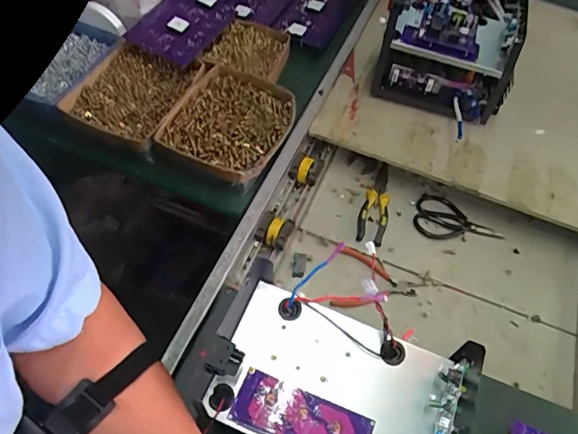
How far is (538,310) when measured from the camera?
2.498 feet

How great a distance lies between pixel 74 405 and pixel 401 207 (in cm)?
61.8

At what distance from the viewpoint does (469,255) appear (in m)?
0.814

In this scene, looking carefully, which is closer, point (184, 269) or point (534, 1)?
point (534, 1)

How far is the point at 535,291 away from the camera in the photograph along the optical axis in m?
0.778

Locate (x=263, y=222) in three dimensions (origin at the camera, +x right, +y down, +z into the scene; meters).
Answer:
(-0.040, 0.010, 0.758)

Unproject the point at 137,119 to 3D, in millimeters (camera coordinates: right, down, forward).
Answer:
(-243, -156, 762)

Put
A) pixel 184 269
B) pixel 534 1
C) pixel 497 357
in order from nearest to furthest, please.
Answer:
1. pixel 497 357
2. pixel 534 1
3. pixel 184 269

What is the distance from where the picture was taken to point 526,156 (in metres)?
0.799

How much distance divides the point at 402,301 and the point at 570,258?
32.3cm

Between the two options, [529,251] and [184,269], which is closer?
[529,251]

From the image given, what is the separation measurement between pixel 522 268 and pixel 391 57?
0.436 metres

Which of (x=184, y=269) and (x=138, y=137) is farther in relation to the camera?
(x=184, y=269)

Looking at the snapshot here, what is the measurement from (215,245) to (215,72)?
696 mm

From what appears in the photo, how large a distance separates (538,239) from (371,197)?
12.31 inches

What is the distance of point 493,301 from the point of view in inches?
30.27

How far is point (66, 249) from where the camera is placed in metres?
0.367

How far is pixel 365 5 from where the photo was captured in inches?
40.45

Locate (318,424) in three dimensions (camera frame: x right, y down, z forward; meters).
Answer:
(0.029, 0.204, 0.454)

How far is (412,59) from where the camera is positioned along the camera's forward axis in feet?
2.615

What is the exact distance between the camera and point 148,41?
796 millimetres

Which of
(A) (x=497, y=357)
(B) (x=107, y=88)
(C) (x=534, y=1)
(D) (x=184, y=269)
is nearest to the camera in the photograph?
(A) (x=497, y=357)

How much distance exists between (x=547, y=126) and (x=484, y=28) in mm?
263
